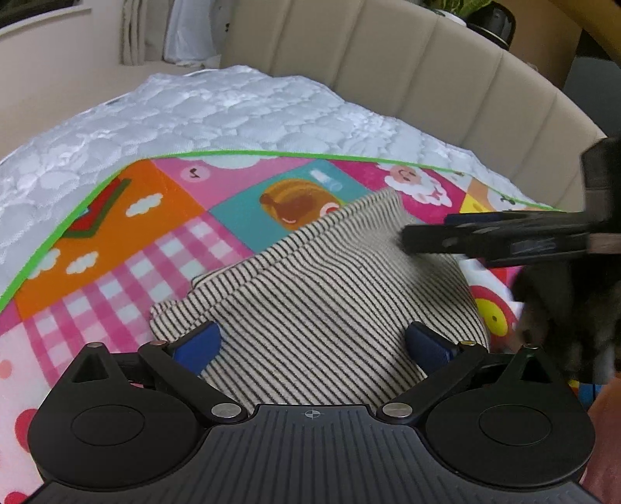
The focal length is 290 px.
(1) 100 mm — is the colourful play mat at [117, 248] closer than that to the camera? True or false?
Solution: False.
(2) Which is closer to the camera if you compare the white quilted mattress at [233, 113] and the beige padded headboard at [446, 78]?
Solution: white quilted mattress
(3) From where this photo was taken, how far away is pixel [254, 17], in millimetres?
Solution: 595
